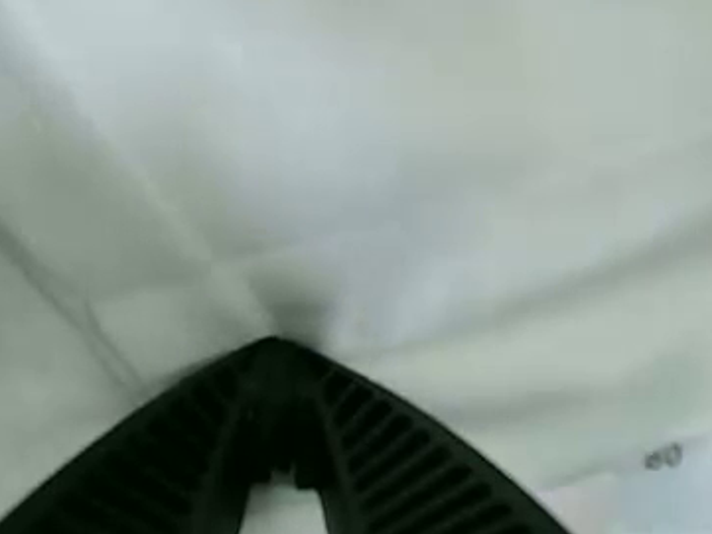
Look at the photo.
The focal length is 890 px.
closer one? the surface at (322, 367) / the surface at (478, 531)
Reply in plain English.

Going with the surface at (478, 531).

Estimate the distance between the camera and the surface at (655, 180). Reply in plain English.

0.133 m from the camera.

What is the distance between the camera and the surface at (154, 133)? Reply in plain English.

0.125 m.

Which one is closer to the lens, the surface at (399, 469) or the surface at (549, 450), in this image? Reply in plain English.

The surface at (399, 469) is in front.

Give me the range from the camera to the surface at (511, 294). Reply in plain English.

Close to 0.138 m.

